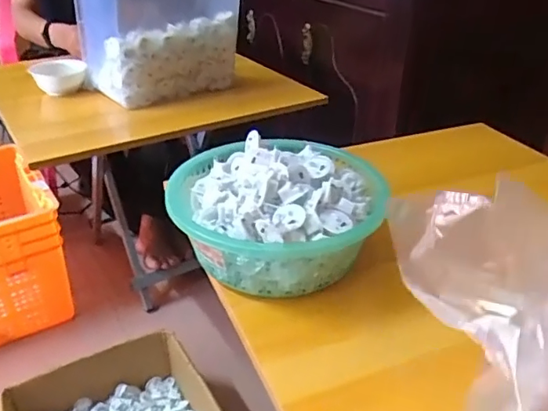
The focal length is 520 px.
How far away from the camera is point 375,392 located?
1.513 ft

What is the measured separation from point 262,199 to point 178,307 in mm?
850

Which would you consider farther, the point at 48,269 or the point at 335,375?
the point at 48,269

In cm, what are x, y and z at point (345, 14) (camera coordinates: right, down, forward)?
(14.8, -39.6, 109.0)

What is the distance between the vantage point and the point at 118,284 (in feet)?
4.696

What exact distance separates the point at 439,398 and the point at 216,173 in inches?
13.19

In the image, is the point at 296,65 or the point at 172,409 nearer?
the point at 172,409

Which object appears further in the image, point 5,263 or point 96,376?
point 5,263

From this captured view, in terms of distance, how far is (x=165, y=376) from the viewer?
102.3cm

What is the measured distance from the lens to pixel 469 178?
0.780m

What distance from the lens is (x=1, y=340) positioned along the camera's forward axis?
45.09 inches

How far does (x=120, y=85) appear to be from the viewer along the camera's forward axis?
3.357 feet

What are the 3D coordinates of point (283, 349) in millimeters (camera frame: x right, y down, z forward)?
(9, 136, 498)

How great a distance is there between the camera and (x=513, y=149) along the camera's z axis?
84.8 cm

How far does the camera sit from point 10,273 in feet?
3.618

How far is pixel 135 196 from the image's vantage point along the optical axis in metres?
1.504

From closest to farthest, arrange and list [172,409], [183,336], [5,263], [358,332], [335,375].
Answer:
[335,375] → [358,332] → [172,409] → [5,263] → [183,336]

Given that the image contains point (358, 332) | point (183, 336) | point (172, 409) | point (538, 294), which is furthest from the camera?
point (183, 336)

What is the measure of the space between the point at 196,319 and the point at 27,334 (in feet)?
1.276

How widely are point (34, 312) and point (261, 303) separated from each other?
832 mm

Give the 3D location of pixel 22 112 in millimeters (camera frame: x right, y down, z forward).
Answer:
(-532, -196, 1107)

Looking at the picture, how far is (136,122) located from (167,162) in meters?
0.454

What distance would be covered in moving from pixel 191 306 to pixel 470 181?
792 mm
